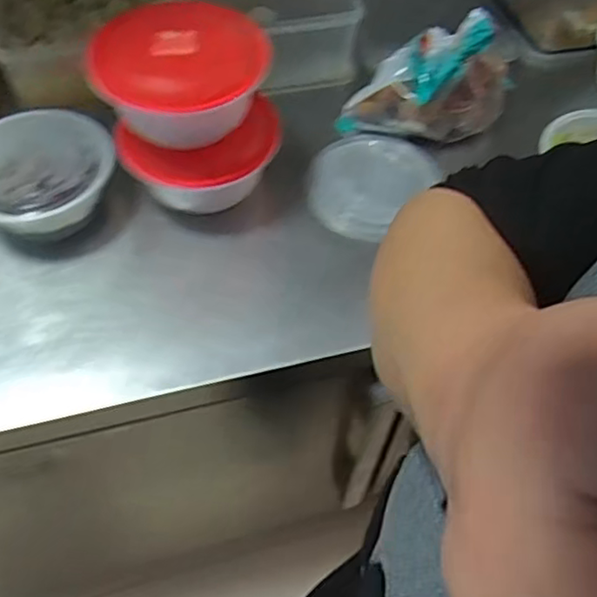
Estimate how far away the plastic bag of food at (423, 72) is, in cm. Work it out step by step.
Endpoints: (337, 129), (505, 59)
True size ≈ 22.6 cm
Size in pixels = √((505 − 337)² + (129 − 59)²) = 182 px
Focal length ≈ 650 px
Distance from the camera = focal length × true size ÷ size in pixels = 650 × 22.6 ÷ 182 = 80.7 cm
